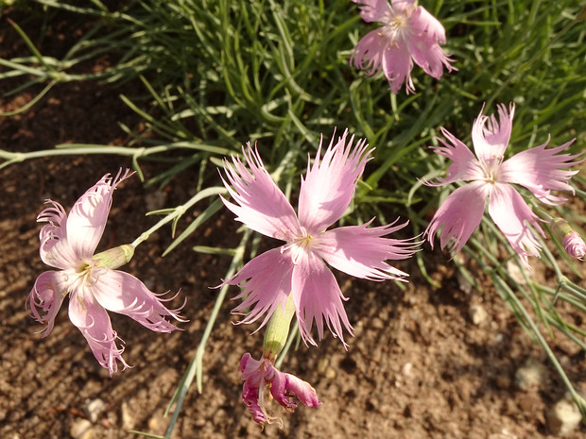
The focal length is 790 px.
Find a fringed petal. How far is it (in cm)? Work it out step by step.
Position in the image: (331, 182)
Endpoints: (306, 230), (353, 136)
Size in pixels = √((353 - 306)² + (230 - 136)²) = 105 px
Real size ≈ 1.9 cm
Distance = focal length · real size / size in pixels = 790 · 1.9 / 105 = 14.3 cm
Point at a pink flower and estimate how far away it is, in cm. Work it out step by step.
Position in the image: (309, 239)
Endpoints: (320, 141), (320, 337)
Size in pixels = 337 - 141 = 196 px
Real size ≈ 3.5 cm
Distance = focal length · real size / size in pixels = 790 · 3.5 / 196 = 14.1 cm
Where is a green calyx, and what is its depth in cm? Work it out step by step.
Position in the image: (278, 329)
Endpoints: (268, 358), (290, 295)
Size in pixels = √((290 - 268)² + (358 - 295)²) = 67 px
Real size ≈ 1.2 cm
Distance = focal length · real size / size in pixels = 790 · 1.2 / 67 = 14.1 cm
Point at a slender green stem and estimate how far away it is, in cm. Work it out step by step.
Position in the image: (179, 212)
Endpoints: (130, 244), (218, 186)
Size in pixels = √((218 - 130)² + (244 - 186)²) = 105 px
Real size ≈ 1.9 cm
Distance = focal length · real size / size in pixels = 790 · 1.9 / 105 = 14.3 cm
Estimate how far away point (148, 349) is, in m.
0.210
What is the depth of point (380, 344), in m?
0.209
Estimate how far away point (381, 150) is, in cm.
20.4
